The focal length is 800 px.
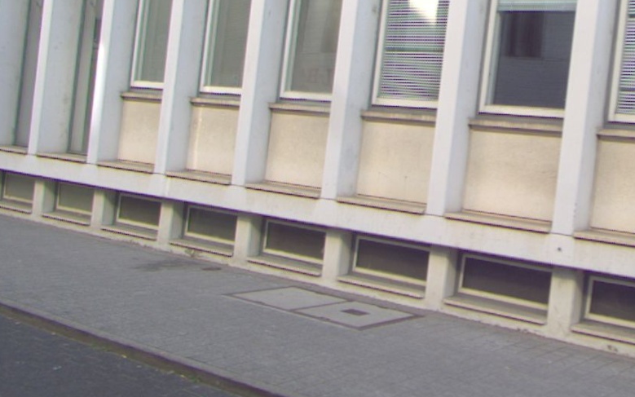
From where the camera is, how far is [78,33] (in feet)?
39.1

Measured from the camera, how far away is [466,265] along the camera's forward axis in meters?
7.46

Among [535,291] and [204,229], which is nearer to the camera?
[535,291]

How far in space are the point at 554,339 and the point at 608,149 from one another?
1629mm

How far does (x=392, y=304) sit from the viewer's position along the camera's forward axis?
25.3 feet

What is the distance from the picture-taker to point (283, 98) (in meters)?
9.14

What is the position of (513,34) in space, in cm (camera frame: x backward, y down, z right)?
(-1035, -209, 257)

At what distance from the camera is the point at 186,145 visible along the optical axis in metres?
10.1

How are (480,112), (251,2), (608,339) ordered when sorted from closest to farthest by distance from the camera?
1. (608,339)
2. (480,112)
3. (251,2)

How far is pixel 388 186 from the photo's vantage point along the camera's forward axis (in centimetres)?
804

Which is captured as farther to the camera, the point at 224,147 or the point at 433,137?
the point at 224,147

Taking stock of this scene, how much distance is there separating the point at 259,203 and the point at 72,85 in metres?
4.29

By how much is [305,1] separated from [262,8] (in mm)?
503

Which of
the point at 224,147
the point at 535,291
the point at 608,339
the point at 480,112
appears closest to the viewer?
the point at 608,339

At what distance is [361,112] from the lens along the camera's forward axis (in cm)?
825

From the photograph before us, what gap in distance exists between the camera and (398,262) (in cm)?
803

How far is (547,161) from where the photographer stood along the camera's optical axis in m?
6.84

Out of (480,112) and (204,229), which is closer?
(480,112)

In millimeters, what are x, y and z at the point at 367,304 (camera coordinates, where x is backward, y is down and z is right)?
(-7777, 977, 485)

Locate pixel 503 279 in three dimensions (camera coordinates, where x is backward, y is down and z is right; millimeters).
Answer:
(-7169, 713, 1682)

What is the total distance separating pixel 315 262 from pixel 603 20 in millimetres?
3920

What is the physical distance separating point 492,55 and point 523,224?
1604mm

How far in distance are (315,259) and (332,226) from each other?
0.67m
